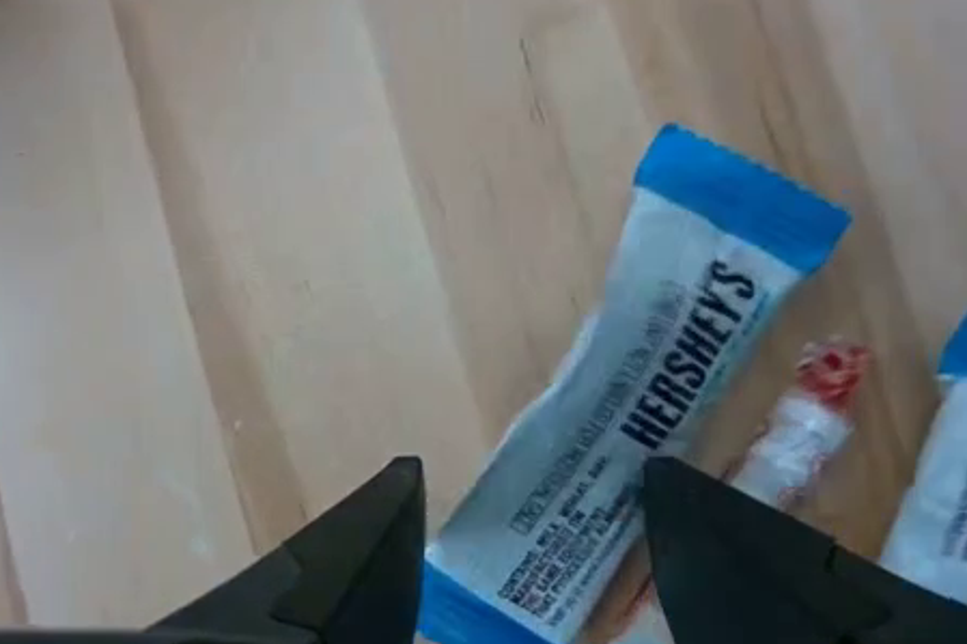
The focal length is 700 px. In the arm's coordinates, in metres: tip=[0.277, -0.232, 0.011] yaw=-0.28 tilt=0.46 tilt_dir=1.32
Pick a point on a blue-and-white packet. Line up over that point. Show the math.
Blue-and-white packet: pixel (638, 403)
Where the gripper would land: (537, 485)
Gap right in the picture ~ 0.015 m
Gap up in the picture ~ 0.012 m
Picture right, in the arm's axes = (cos(yaw), sin(yaw)) = (cos(-0.28), sin(-0.28)) = (0.961, -0.276)
Picture up, in the arm's axes = (-sin(yaw), cos(yaw)) = (0.276, 0.961)
Move = gap right * picture right + gap up * picture up = 0.015 * (0.961, -0.276) + 0.012 * (0.276, 0.961) = (0.018, 0.007) m
New position = tip + move = (0.277, -0.232) + (0.018, 0.007) = (0.295, -0.225) m
Distance to move = sqrt(0.018**2 + 0.007**2) = 0.019 m
Already lined up (within 0.02 m)? 0.019 < 0.02, so yes
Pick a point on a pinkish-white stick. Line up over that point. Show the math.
Pinkish-white stick: pixel (787, 453)
Where the gripper would land: (537, 485)
Gap right in the picture ~ 0.039 m
Gap up in the picture ~ 0.004 m
Picture right, in the arm's axes = (cos(yaw), sin(yaw)) = (cos(-0.28), sin(-0.28)) = (0.961, -0.276)
Picture up, in the arm's axes = (-sin(yaw), cos(yaw)) = (0.276, 0.961)
Move = gap right * picture right + gap up * picture up = 0.039 * (0.961, -0.276) + 0.004 * (0.276, 0.961) = (0.039, -0.007) m
New position = tip + move = (0.277, -0.232) + (0.039, -0.007) = (0.316, -0.239) m
Distance to move = sqrt(0.039**2 + (-0.007)**2) = 0.040 m
Already lined up (within 0.02 m)? 0.040 >= 0.02, so no
